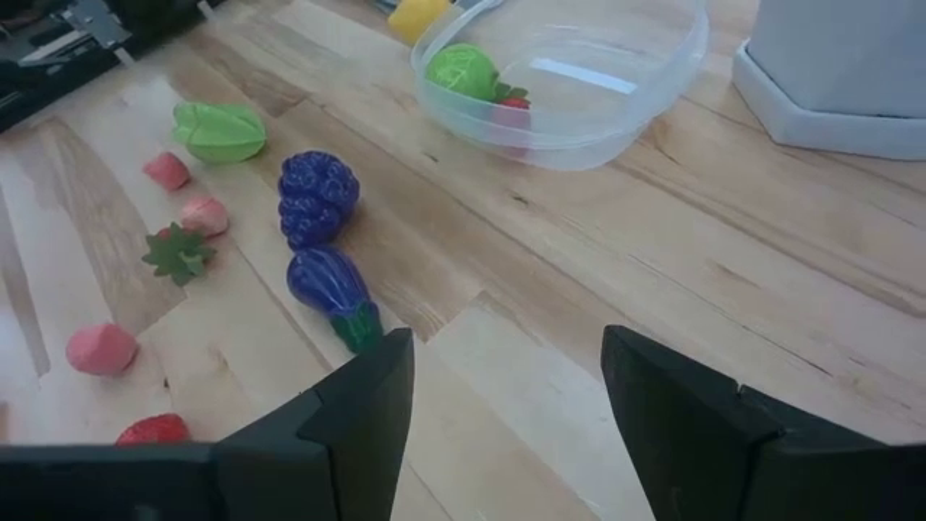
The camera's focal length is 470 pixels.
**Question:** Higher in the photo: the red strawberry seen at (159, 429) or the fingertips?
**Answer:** the fingertips

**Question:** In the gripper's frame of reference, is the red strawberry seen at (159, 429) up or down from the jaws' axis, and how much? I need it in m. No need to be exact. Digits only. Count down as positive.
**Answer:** 0.10

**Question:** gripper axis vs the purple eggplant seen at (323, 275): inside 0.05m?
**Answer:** no

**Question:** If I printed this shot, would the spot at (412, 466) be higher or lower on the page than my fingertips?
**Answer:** lower

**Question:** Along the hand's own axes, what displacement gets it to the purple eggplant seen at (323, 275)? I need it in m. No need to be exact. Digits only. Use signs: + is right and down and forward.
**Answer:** (-0.09, 0.04, 0.14)

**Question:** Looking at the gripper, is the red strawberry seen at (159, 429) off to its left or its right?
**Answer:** left

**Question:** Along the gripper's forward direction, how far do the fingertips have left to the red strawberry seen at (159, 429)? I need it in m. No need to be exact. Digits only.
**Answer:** 0.09

